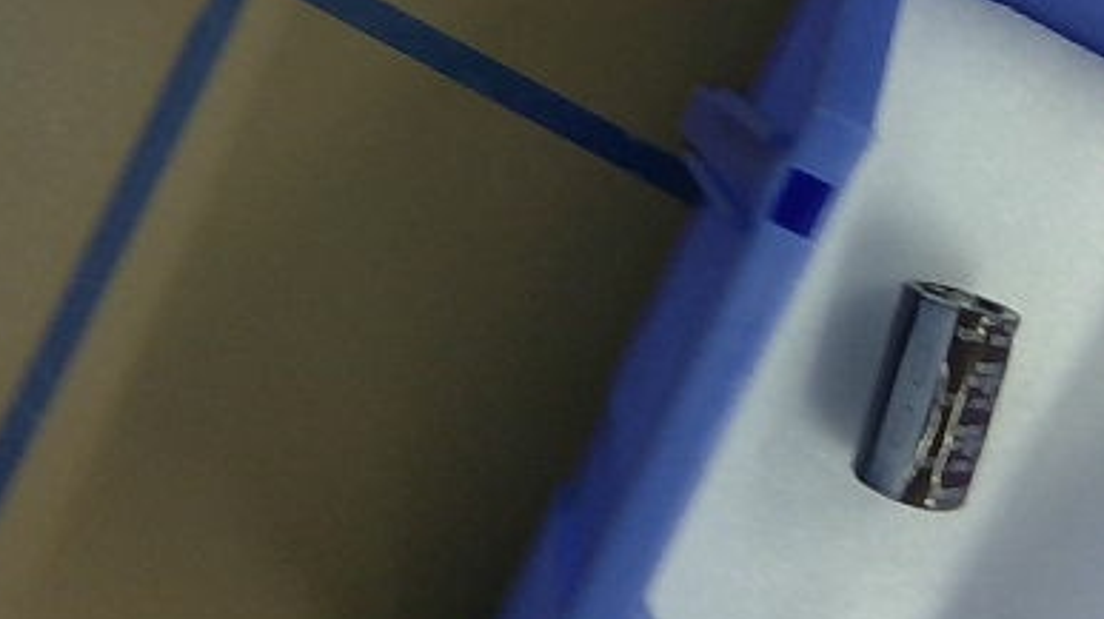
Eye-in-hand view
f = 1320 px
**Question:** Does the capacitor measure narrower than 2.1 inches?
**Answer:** Yes.

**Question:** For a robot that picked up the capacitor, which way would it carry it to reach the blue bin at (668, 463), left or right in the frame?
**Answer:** left

